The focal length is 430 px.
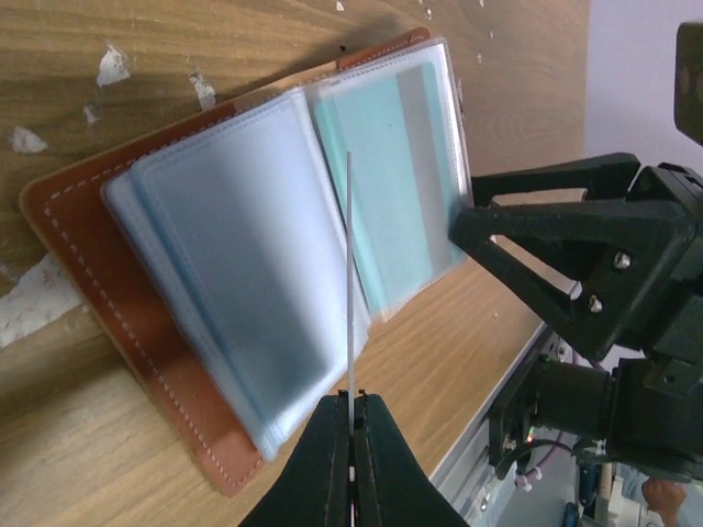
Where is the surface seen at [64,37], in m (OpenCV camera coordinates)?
(-0.059, -0.048, 0.088)

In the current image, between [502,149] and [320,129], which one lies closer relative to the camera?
[320,129]

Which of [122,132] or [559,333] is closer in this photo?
[122,132]

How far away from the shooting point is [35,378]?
90 mm

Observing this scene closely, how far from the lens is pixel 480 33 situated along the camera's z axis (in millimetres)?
255

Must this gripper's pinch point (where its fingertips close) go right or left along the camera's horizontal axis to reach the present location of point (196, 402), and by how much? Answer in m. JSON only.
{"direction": "left", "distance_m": 0.042}

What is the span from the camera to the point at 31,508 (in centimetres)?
9.1

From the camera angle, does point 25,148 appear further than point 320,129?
No

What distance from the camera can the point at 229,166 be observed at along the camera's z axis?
0.11 meters

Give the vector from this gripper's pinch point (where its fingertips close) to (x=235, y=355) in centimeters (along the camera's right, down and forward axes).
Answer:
(-3.2, -1.0, 2.3)

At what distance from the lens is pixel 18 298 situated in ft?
0.28

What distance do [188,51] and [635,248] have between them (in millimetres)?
156

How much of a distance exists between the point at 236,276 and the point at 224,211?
0.70 inches

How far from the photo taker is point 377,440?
7.0 cm

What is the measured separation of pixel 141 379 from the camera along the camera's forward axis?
105 mm

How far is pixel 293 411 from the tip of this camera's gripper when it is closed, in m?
0.05

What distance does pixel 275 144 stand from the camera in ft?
0.40

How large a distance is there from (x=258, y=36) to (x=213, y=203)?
5.6cm

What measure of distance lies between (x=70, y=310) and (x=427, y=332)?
7.03 inches

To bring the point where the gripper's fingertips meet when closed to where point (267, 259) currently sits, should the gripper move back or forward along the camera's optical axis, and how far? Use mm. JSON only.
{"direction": "forward", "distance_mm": 29}

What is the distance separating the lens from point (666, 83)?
1.693 ft

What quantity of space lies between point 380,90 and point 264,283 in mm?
77

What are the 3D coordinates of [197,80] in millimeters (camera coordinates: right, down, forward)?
(-40, -49, 113)

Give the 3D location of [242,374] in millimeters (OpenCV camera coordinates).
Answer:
(-30, 30, 121)

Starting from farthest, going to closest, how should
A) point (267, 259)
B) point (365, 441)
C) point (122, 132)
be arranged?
point (267, 259), point (122, 132), point (365, 441)

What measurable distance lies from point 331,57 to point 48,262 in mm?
113

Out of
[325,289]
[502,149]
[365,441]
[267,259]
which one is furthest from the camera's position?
[502,149]
